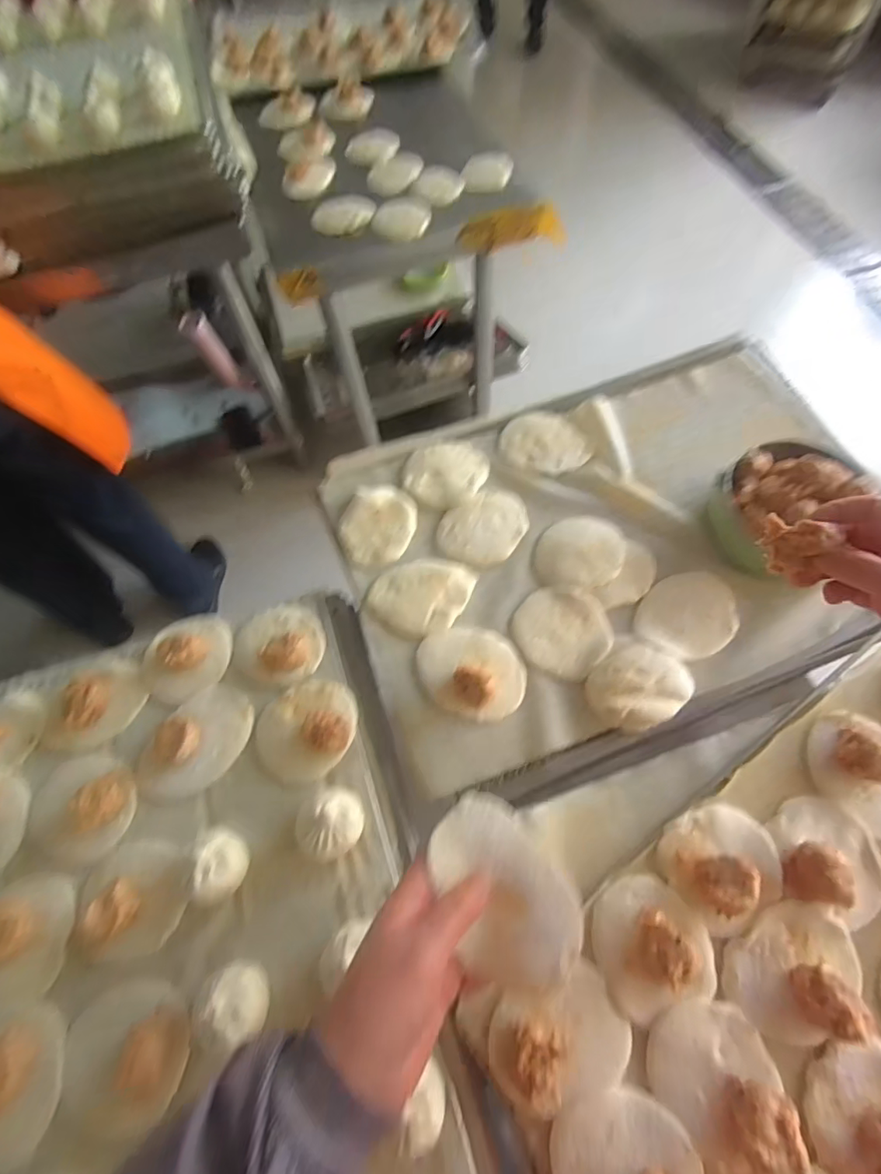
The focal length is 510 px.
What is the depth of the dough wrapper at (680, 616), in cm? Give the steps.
Opposite edges: (633, 618), (739, 618)
Real size ~ 10.7 cm
Size in the image = 739 - 633 = 106 px
Distance = focal length * real size / size in the image = 510 * 10.7 / 106 = 51.5 cm
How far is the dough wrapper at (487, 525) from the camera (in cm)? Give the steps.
Opposite edges: (436, 529), (528, 529)
Real size ~ 10.3 cm
Size in the image = 528 - 436 = 92 px
Distance = focal length * real size / size in the image = 510 * 10.3 / 92 = 57.1 cm
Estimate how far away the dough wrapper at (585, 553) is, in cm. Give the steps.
Opposite edges: (532, 552), (627, 552)
Real size ~ 10.2 cm
Size in the image = 627 - 532 = 95 px
Distance = focal length * real size / size in the image = 510 * 10.2 / 95 = 54.8 cm
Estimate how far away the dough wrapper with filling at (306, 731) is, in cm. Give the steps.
Opposite edges: (306, 680), (306, 785)
Real size ~ 10.1 cm
Size in the image = 785 - 680 = 105 px
Distance = focal length * real size / size in the image = 510 * 10.1 / 105 = 49.1 cm
